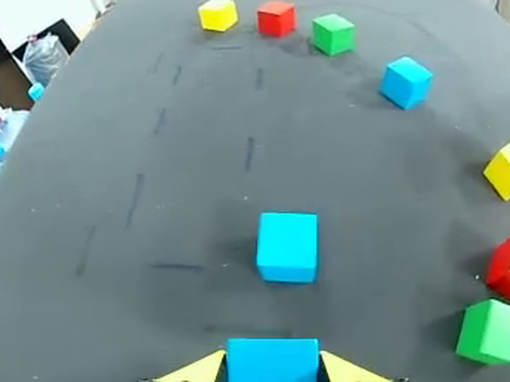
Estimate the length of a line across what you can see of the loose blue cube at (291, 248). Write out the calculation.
Actual size ≈ 3.2 cm
Endpoints: (256, 248), (318, 248)
Apparent size = 318 − 256 = 62 px
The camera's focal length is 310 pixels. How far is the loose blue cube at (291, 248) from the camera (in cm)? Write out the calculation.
Distance = focal length × actual size / apparent size = 310 × 3.2 / 62 = 16.0 cm
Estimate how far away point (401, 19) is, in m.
0.296
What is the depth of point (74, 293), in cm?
18.8
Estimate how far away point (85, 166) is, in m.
0.234
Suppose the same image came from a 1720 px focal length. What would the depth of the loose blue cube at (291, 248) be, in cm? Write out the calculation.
Distance = focal length × actual size / apparent size = 1720 × 3.2 / 62 = 88.8 cm
